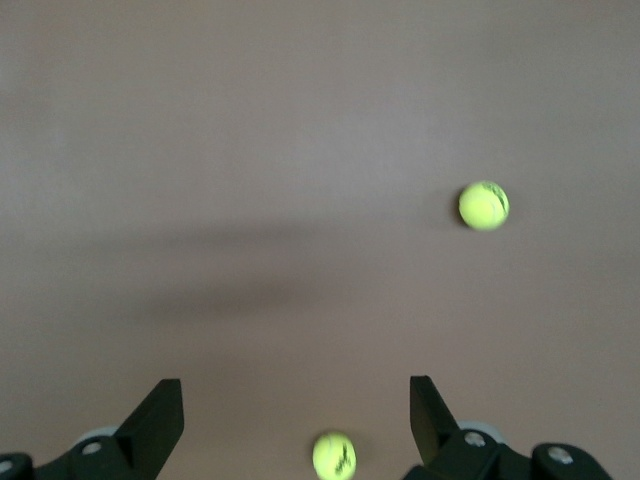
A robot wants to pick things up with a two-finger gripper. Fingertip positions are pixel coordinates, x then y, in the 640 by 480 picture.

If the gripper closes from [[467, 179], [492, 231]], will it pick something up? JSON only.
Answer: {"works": true}

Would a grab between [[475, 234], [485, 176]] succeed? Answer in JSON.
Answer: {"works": true}

